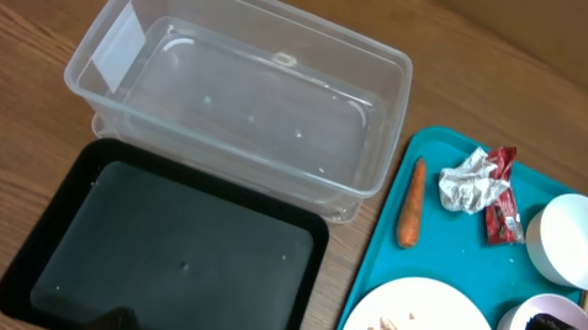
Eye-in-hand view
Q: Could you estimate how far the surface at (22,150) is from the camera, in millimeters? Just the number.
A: 458
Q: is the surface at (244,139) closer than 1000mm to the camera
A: Yes
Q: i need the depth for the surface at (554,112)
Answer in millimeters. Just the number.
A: 586
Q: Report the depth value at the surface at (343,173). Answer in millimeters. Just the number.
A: 498
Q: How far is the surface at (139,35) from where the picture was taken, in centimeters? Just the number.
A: 48.5
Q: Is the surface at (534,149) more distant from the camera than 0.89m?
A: No
